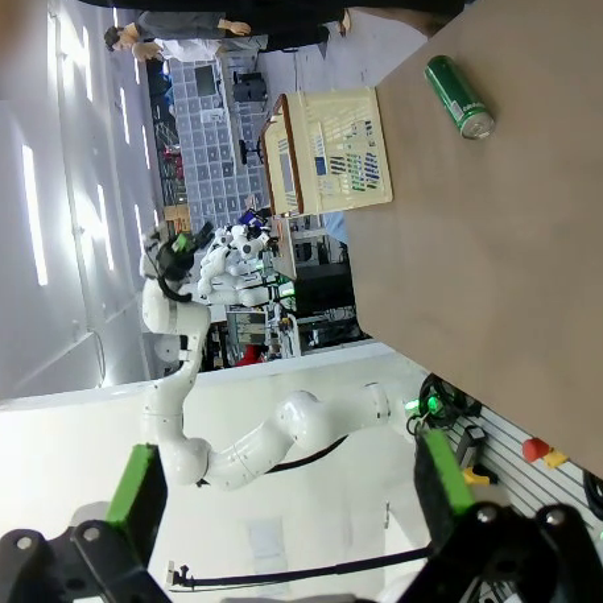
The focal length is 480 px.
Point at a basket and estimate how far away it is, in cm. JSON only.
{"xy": [322, 137], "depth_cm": 90.7}
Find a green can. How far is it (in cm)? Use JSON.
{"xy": [469, 111], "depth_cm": 53.2}
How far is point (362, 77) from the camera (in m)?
3.04
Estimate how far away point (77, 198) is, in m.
4.29
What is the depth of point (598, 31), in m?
0.31
